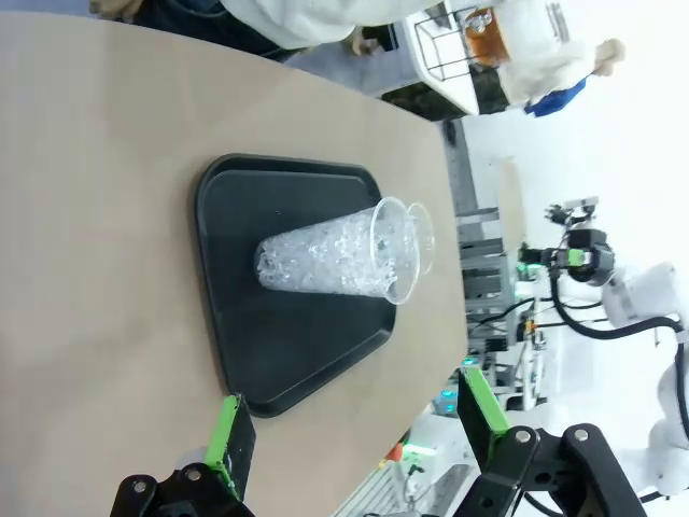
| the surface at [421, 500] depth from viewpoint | 40 inches |
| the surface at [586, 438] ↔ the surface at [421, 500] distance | 44 inches |
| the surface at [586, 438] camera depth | 3 inches |
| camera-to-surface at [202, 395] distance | 13 inches |
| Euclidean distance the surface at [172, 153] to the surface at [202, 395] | 9 inches |
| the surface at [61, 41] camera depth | 8 inches |
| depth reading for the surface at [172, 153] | 12 inches |
